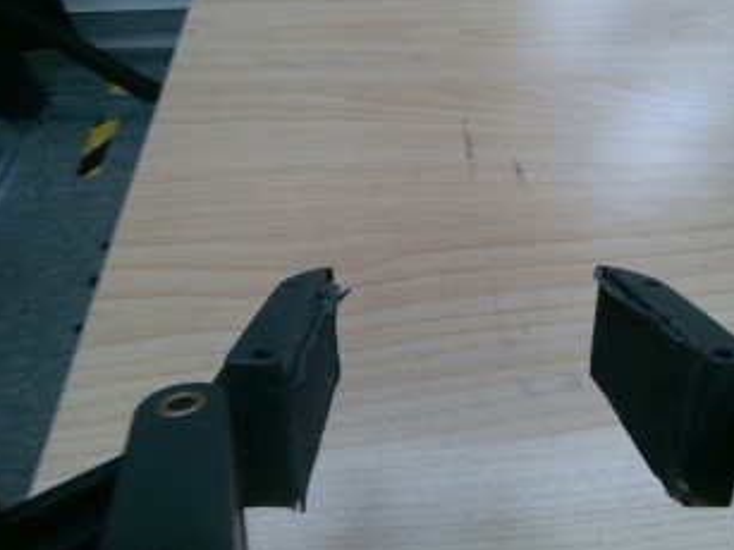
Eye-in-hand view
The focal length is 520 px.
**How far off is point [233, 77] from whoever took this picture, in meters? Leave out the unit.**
0.272

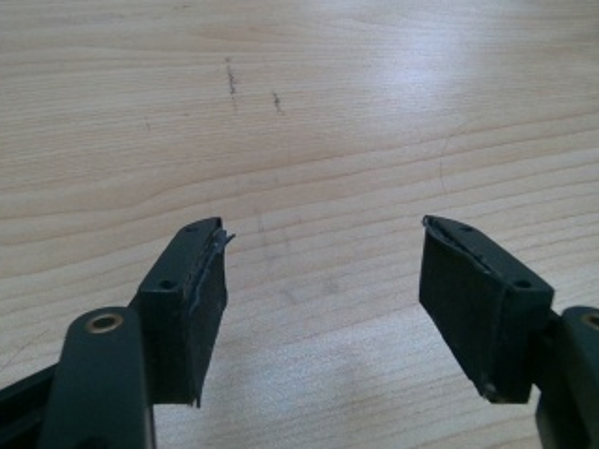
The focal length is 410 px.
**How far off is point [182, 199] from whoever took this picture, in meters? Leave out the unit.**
0.167

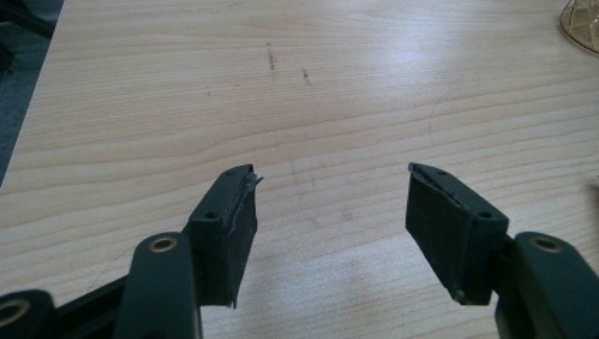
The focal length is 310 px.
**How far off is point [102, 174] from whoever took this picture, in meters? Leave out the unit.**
0.159

